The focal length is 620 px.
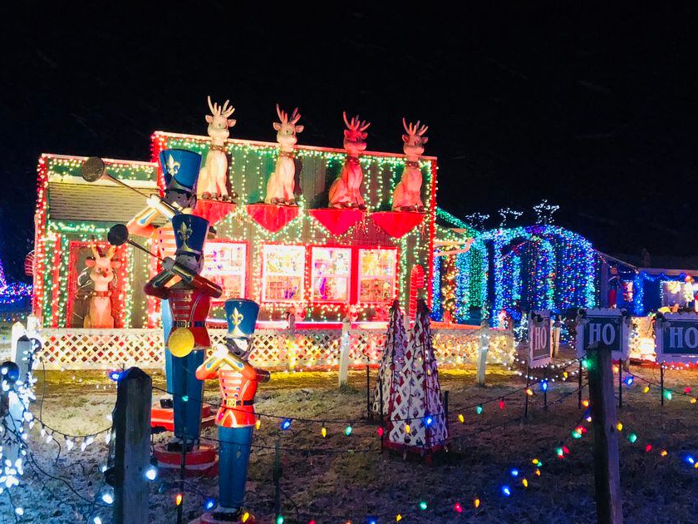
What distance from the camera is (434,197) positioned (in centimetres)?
1624

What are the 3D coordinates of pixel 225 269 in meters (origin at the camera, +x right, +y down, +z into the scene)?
(-3.01, 0.19, 15.30)

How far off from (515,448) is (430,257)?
9358 millimetres

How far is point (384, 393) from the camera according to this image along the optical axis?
8172mm

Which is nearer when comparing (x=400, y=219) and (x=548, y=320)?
(x=548, y=320)

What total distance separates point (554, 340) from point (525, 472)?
11.0m

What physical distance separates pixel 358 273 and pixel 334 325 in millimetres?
1559

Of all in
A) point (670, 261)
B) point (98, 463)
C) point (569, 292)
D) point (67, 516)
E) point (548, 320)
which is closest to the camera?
point (67, 516)

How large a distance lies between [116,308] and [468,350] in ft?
26.8

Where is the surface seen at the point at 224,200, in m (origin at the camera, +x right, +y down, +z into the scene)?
(-2.87, -1.41, 14.47)

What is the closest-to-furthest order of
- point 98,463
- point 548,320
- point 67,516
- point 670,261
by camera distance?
point 67,516
point 98,463
point 548,320
point 670,261

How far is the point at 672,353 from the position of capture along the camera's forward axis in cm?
1040

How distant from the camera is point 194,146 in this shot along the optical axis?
1449cm

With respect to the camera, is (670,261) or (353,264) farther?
(670,261)

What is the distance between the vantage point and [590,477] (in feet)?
20.1

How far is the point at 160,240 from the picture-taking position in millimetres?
7197

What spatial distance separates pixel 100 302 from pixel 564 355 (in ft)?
38.8

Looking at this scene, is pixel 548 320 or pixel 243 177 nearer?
pixel 548 320

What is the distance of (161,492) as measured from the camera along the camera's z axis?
5.57 m

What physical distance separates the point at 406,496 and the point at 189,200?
383 centimetres

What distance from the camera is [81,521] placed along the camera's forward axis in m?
4.94

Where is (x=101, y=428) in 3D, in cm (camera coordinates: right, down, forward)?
(-307, 207, 783)

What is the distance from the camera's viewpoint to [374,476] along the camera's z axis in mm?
6121
